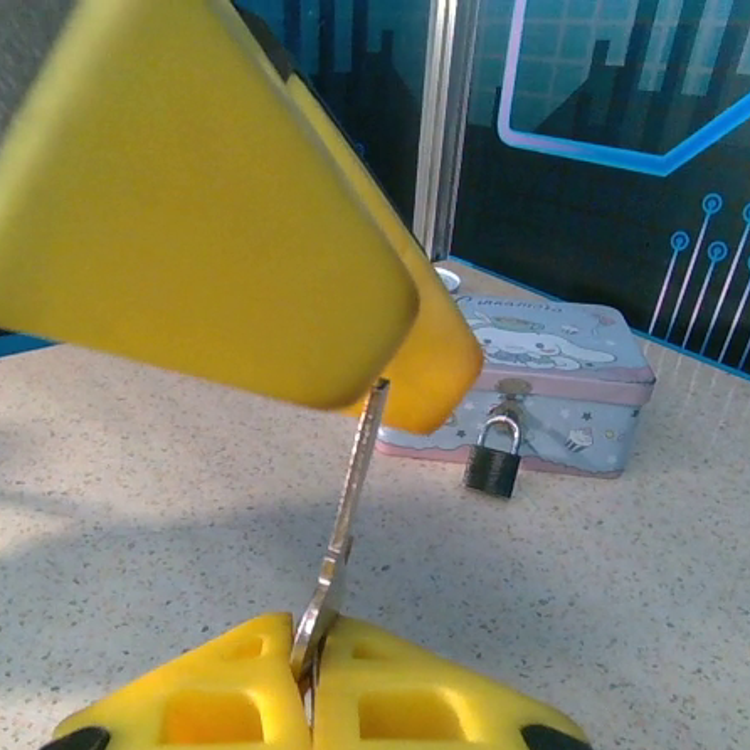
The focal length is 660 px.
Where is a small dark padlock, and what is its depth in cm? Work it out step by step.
Position in the image: (493, 470)
Edges: (486, 493), (505, 415)
Span in the image = √((505 − 486)² + (493 − 415)²) = 80 px
Real span ≈ 5.2 cm
Depth = focal length × real span ÷ span in the image = 660 × 5.2 ÷ 80 = 42.9 cm
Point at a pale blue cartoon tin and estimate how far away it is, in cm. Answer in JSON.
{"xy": [567, 370], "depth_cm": 41.7}
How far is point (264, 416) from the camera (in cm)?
51.3
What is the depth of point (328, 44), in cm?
71.2
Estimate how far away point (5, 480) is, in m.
0.441
